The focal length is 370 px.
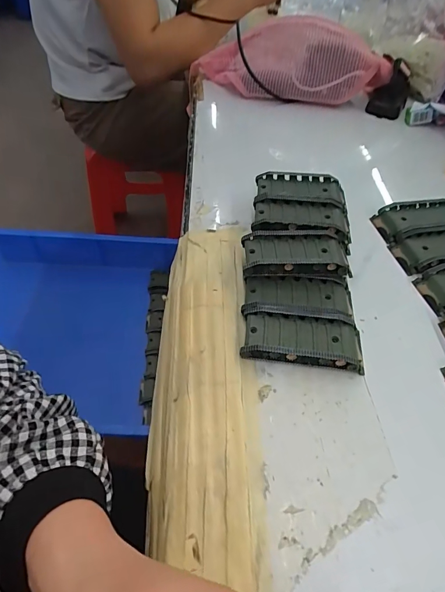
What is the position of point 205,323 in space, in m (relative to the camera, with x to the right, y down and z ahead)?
(-0.014, 0.023, 0.312)

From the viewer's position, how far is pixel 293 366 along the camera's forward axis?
0.297 m

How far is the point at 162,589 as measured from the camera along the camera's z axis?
0.141 m

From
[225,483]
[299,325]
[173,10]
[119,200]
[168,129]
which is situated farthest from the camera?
[119,200]

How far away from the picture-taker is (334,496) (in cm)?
23.9

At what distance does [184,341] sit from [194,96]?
19.14 inches

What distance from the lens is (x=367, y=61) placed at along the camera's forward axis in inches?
21.69

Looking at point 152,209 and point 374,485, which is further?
point 152,209

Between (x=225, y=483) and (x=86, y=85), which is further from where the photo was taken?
(x=86, y=85)

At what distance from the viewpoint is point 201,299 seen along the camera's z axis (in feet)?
1.069

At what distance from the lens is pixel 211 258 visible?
36.8 centimetres

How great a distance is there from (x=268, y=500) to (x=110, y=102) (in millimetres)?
901

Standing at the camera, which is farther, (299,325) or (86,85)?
(86,85)

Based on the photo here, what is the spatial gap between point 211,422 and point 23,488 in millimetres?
116

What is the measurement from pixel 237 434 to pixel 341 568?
0.311ft

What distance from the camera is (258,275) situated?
33.5 centimetres

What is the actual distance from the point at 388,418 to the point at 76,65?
3.026 feet

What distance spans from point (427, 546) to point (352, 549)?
46 millimetres

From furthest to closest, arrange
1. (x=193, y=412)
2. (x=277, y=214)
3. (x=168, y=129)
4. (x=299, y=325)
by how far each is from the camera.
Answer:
1. (x=168, y=129)
2. (x=277, y=214)
3. (x=299, y=325)
4. (x=193, y=412)

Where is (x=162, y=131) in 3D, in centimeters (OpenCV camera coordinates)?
(-15.4, -42.0, 94.6)

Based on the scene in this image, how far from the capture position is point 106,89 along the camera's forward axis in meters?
0.851

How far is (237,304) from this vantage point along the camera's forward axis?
327 mm

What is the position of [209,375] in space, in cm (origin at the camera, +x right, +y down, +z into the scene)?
(-1.0, 6.1, 28.3)
